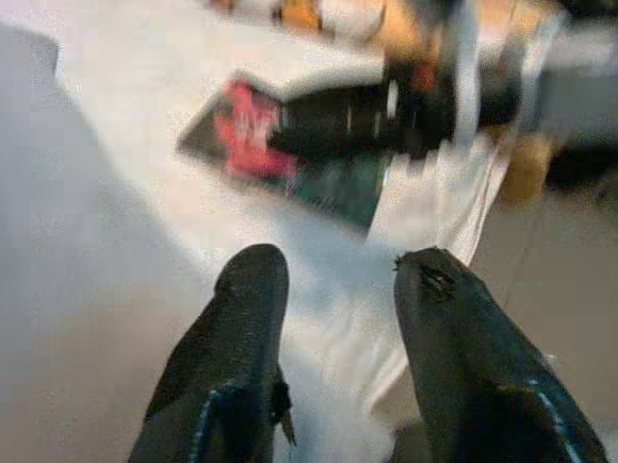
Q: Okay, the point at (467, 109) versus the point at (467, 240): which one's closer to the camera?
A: Pretty sure it's the point at (467, 109).
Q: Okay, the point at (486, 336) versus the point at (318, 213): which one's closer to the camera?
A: Pretty sure it's the point at (486, 336).
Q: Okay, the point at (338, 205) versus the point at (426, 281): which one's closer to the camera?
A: Pretty sure it's the point at (426, 281).
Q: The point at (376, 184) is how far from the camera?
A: The camera is 0.460 metres from the point at (376, 184).
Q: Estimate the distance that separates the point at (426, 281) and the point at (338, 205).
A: About 0.341 metres, straight-line.
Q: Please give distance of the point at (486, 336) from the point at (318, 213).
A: Roughly 0.345 metres in a straight line.
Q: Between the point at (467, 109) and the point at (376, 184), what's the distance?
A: approx 0.236 metres
